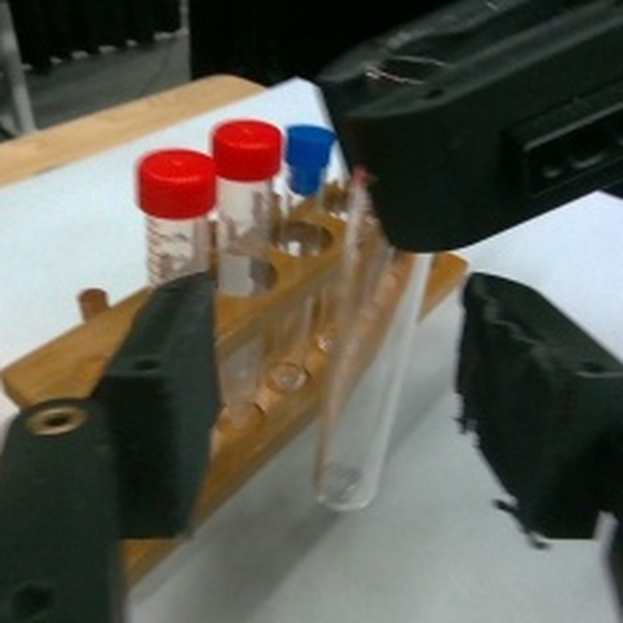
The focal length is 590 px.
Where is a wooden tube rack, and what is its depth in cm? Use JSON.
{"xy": [57, 373], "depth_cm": 15.3}
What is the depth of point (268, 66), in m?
1.395
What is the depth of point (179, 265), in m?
0.157
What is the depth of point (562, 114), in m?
0.077
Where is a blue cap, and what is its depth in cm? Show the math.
Location: (311, 138)
Edge pixels: (311, 125), (311, 192)
Size in pixels = 192 - 125 = 67 px
Real size ≈ 2.2 cm
Depth = focal length * real size / size in pixels = 590 * 2.2 / 67 = 19.4 cm
